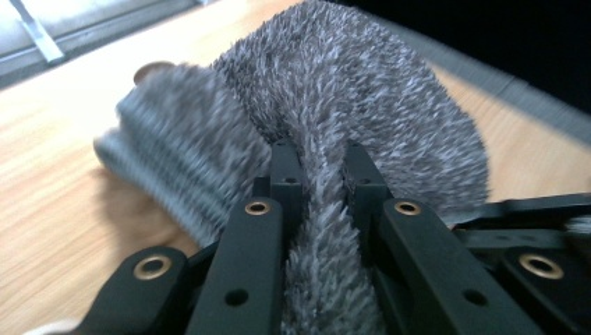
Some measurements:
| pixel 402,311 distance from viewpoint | 0.066 meters |
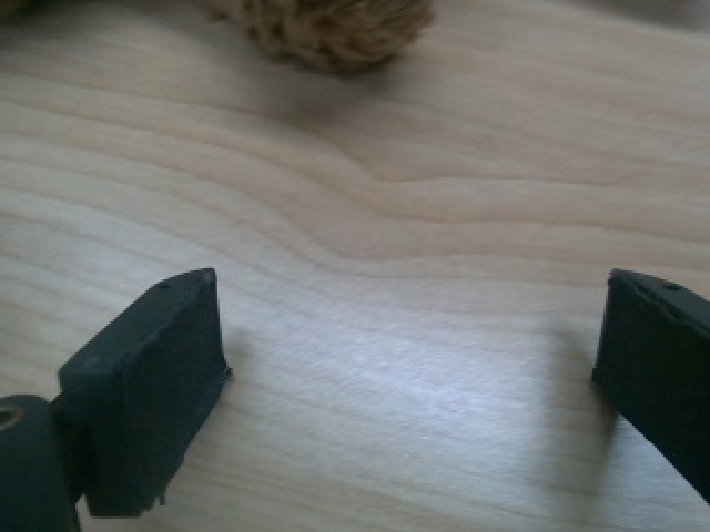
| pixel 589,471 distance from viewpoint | 0.092 meters |
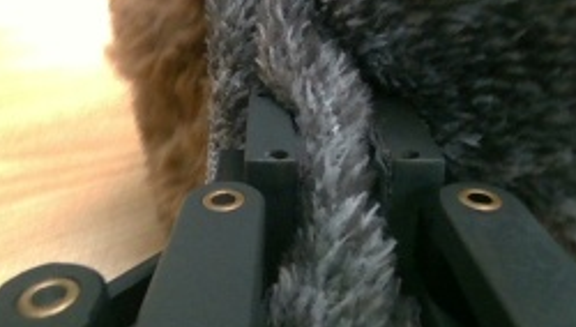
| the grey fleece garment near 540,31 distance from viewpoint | 0.077 meters |
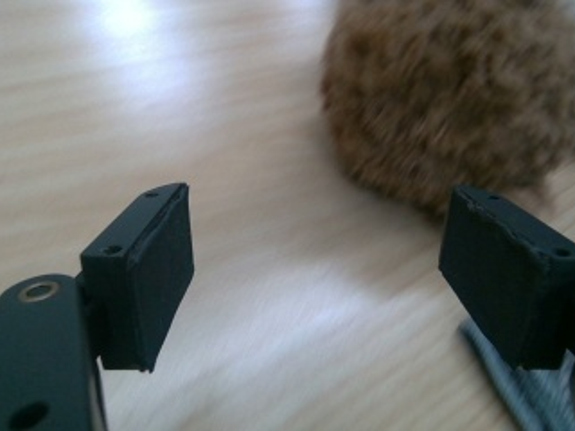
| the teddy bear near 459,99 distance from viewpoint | 0.173 meters |
